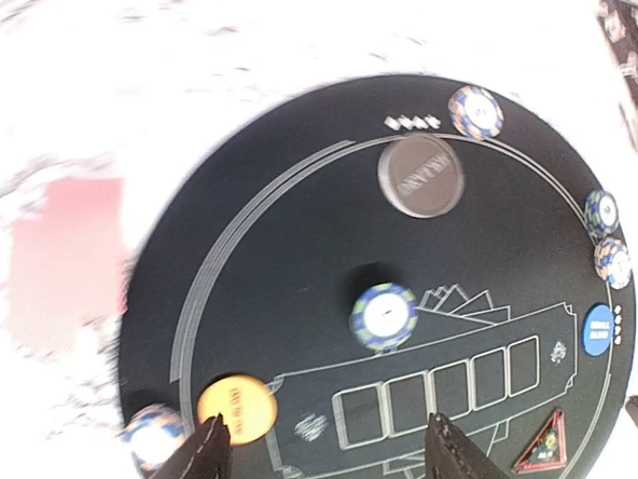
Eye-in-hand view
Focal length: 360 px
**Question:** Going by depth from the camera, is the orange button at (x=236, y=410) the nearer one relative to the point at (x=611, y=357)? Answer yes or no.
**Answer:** yes

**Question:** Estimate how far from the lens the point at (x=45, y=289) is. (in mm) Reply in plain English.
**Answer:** The point at (x=45, y=289) is at a depth of 197 mm.

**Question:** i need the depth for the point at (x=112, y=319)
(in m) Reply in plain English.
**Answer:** The point at (x=112, y=319) has a depth from the camera of 0.219 m.

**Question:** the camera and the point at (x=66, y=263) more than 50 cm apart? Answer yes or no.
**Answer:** no

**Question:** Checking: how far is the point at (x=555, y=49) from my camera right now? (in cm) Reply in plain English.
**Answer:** The camera sees the point at (x=555, y=49) at a depth of 28.6 cm.

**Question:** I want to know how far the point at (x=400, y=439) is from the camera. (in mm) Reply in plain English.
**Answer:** The depth of the point at (x=400, y=439) is 238 mm.

